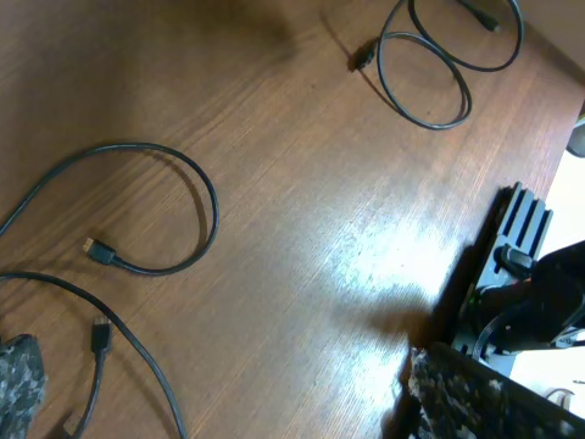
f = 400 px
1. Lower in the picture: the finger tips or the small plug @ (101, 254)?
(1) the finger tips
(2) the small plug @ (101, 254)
1
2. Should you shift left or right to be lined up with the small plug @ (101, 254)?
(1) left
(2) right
1
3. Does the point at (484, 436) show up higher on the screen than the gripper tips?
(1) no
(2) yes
1
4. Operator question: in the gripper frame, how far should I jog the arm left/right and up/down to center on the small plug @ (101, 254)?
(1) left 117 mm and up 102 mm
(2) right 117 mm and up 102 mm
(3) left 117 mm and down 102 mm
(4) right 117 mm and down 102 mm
3
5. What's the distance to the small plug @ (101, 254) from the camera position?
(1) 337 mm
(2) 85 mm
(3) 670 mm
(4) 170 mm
1
